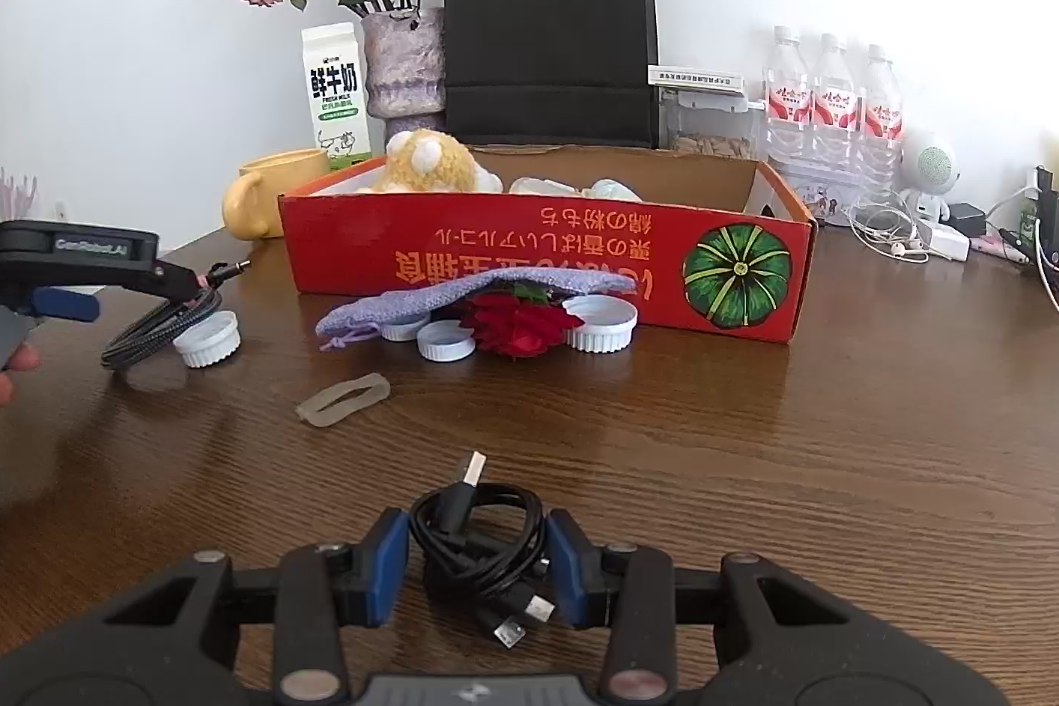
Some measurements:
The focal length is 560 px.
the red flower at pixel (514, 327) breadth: 28 millimeters
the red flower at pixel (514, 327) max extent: 47 millimeters
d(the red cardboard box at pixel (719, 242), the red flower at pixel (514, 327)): 118 millimeters
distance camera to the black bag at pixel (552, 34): 546 millimeters
